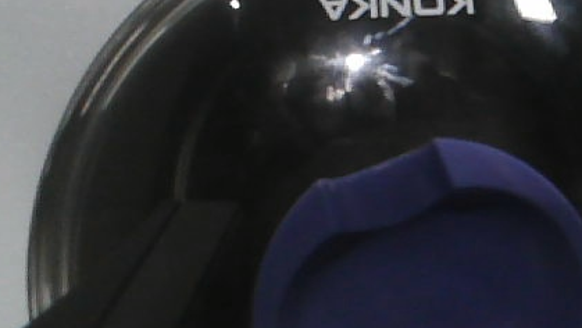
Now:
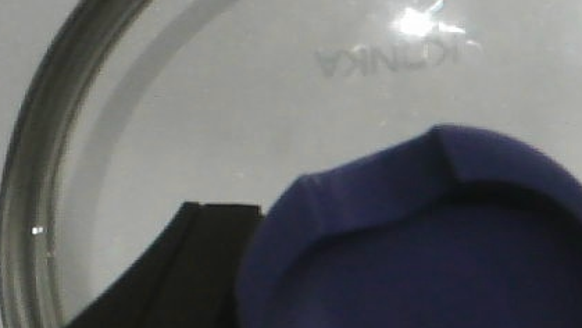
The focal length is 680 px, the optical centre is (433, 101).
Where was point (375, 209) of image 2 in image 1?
moved
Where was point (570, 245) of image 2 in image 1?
on the gripper
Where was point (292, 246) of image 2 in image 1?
on the gripper
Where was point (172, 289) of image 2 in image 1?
on the gripper
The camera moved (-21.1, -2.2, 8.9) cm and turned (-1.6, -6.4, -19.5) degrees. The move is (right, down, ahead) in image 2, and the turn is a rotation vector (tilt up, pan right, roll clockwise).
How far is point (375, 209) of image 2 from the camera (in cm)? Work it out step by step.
In image 1: it moved, so can't triangulate
Depth by eye ≈ 8.9 cm
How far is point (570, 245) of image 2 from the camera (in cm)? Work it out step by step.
In image 1: it moves with the camera, so can't triangulate
Depth by eye ≈ 9.1 cm
